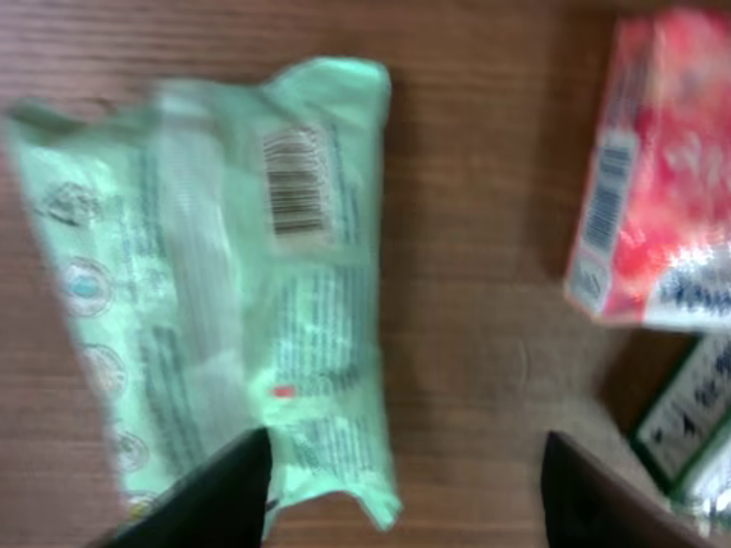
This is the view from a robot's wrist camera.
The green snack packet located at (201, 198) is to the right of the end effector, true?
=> No.
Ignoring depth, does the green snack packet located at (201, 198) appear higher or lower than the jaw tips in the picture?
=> Higher.
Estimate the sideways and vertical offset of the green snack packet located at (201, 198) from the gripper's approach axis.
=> 3.9 cm to the left / 4.5 cm up.
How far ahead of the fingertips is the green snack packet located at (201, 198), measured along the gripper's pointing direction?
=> 1.9 cm.
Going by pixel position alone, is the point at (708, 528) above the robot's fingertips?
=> No.
